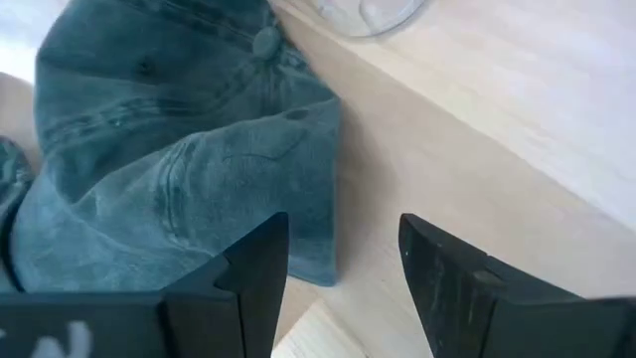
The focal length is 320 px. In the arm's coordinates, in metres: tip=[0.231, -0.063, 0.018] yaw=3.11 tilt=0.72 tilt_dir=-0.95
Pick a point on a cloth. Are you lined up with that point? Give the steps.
Cloth: at (180, 179)
Where the gripper would land if it went straight down: (376, 235)
Error right in the image: about -0.062 m
Error up in the image: about 0.021 m
Image right, in the arm's axes = (cos(yaw), sin(yaw)) = (cos(3.11), sin(3.11)) = (-1.000, 0.032)
Image up, in the arm's axes = (-sin(yaw), cos(yaw)) = (-0.032, -1.000)
Move = error right * image right + error up * image up = -0.062 * (-1.000, 0.032) + 0.021 * (-0.032, -1.000) = (0.061, -0.023) m
New position = tip + move = (0.231, -0.063) + (0.061, -0.023) = (0.292, -0.086) m
Distance to move = sqrt(0.061^2 + (-0.023)^2) = 0.065 m
Lined up (within 0.02 m)? 0.065 >= 0.02, so no
